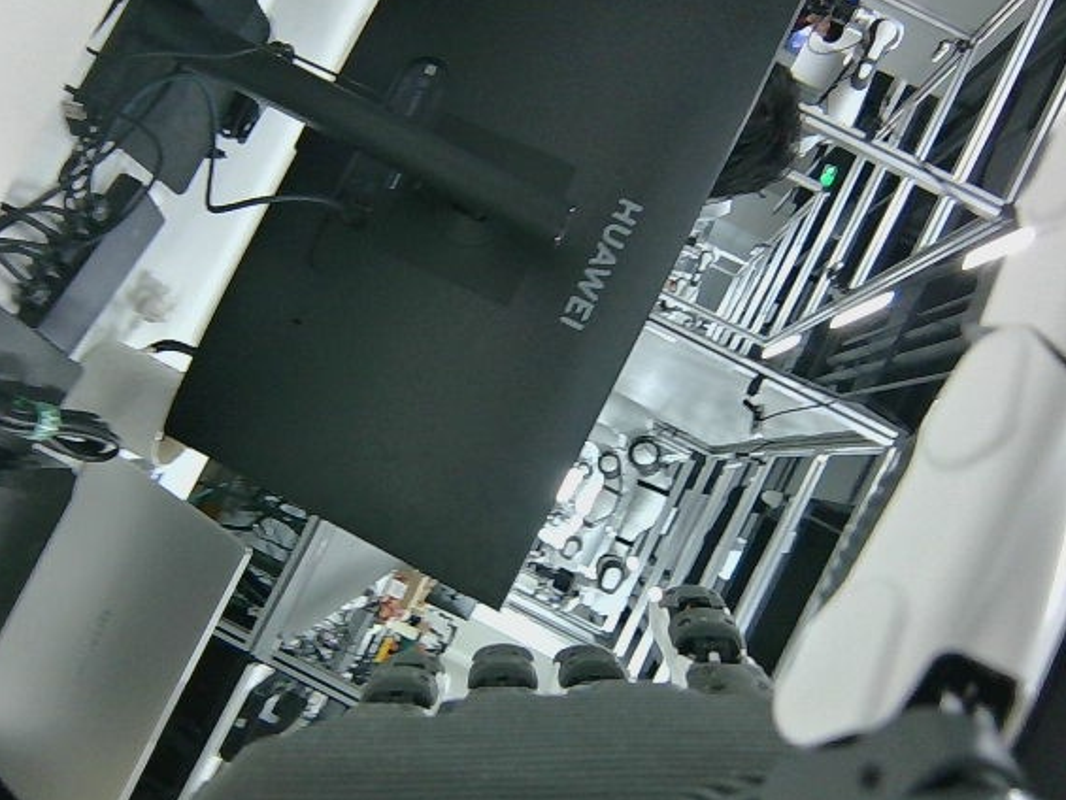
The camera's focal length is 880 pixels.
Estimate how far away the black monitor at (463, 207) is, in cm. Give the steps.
Actual size ≈ 31.0 cm
Opposite edges: (312, 131), (651, 301)
Size in the image = √((651 − 312)² + (301 − 131)²) = 379 px
Depth = focal length × actual size ÷ size in the image = 880 × 31.0 ÷ 379 = 72.0 cm
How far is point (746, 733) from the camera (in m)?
0.105
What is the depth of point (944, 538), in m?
0.083
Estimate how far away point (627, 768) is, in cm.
9.7
